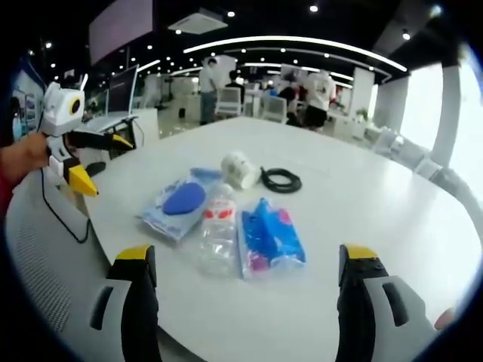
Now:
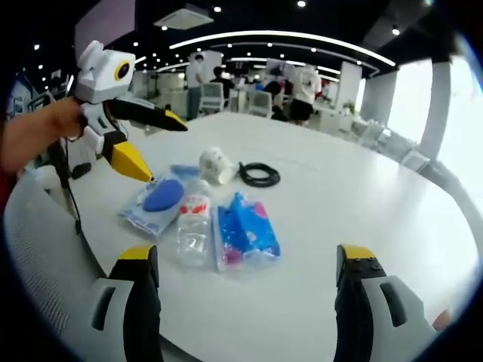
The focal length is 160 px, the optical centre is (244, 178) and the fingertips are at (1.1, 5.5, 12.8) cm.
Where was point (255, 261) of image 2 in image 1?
[282, 267]
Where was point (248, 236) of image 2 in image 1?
[276, 242]
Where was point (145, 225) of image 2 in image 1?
[165, 228]
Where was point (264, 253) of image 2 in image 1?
[292, 260]
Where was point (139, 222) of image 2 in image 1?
[159, 225]
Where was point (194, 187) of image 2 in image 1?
[216, 191]
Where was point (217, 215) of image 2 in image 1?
[241, 220]
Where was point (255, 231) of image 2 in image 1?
[280, 238]
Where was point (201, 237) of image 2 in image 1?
[228, 243]
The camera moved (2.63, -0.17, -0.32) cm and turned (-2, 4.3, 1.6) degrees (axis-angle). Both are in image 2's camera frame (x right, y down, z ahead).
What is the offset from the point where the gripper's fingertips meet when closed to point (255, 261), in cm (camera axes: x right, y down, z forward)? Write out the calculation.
In image 1: (282, 267)
Lens distortion: too large to triangulate
Depth ≈ 21.3 cm
Right of the camera ≈ 1.6 cm
Down from the camera ≈ 12.3 cm
From the fingertips = (right, down, depth) - fingertips = (1.6, 12.3, 21.3) - (1.1, 5.5, 12.8) = (0.5, 6.8, 8.5) cm
Between the fingers? no
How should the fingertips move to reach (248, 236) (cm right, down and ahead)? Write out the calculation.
In image 1: (276, 242)
Lens distortion: too large to triangulate
Depth ≈ 22.1 cm
Right of the camera ≈ 0.5 cm
Down from the camera ≈ 8.5 cm
From the fingertips = (right, down, depth) - fingertips = (0.5, 8.5, 22.1) - (1.1, 5.5, 12.8) = (-0.6, 3.0, 9.3) cm
Between the fingers? no
